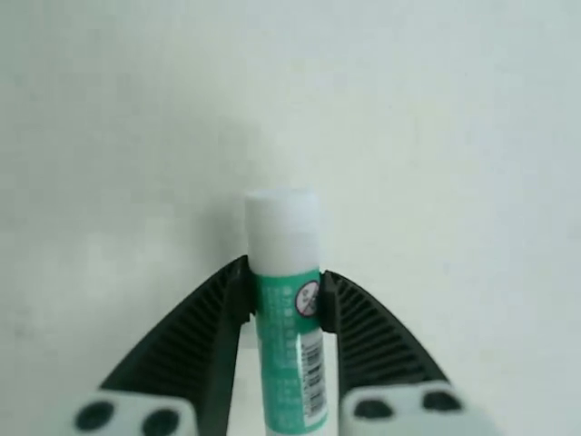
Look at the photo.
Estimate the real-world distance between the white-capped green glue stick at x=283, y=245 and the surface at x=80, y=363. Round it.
11 centimeters.
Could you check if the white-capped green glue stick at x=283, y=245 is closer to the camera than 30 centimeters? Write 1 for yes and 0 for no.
1
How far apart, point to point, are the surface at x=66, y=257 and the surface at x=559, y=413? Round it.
25 centimeters.
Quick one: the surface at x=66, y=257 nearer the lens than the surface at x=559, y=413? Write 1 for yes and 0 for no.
1
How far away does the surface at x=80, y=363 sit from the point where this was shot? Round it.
17 centimeters.
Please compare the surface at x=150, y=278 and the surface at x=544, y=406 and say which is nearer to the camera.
The surface at x=150, y=278.
